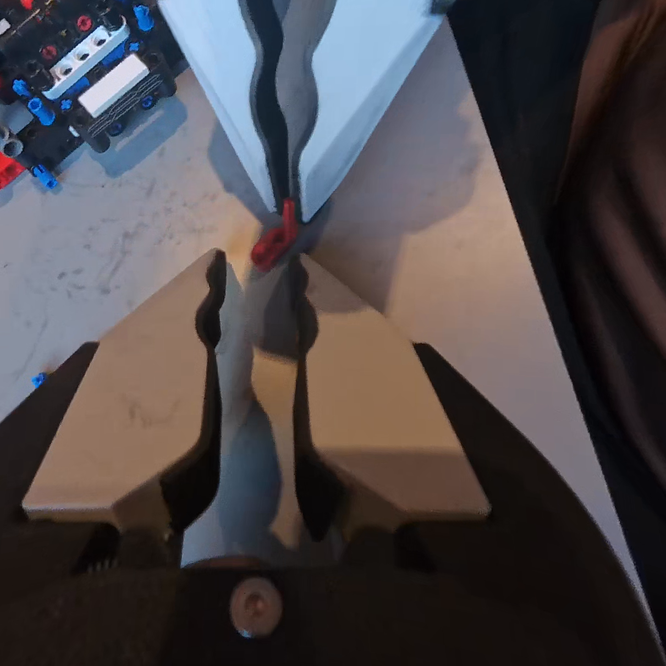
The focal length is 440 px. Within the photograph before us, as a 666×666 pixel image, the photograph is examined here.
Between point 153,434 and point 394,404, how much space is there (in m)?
0.043

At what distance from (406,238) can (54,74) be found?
0.452 ft

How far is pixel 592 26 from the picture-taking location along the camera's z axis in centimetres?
26.6

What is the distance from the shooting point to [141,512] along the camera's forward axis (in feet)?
0.206

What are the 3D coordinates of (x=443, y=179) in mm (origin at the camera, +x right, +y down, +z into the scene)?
(37, -55, 160)

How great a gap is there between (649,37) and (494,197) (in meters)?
0.157

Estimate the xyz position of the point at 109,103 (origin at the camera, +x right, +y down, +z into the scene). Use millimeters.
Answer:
(-74, -76, 131)

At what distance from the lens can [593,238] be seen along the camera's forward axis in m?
0.216

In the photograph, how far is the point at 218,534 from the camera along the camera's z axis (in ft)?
0.470

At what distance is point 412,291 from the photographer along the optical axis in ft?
0.509

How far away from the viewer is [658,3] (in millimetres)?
261

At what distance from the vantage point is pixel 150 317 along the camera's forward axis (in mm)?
96

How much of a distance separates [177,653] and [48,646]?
0.54 inches

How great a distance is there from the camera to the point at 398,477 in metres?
0.072

